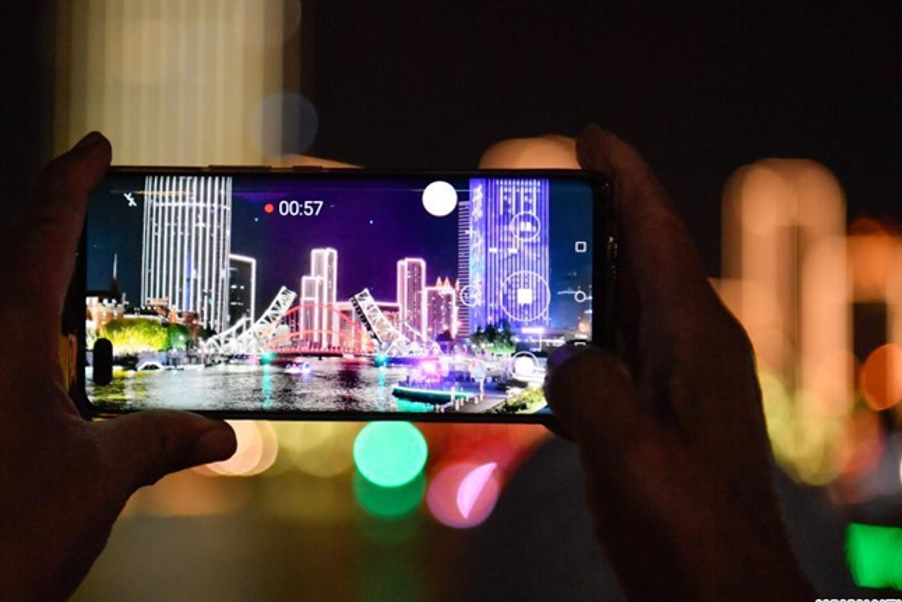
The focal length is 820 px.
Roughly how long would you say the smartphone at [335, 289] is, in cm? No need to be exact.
roughly 16 cm
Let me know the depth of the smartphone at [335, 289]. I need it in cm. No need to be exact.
roughly 24 cm
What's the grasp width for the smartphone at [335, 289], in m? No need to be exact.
roughly 0.07 m
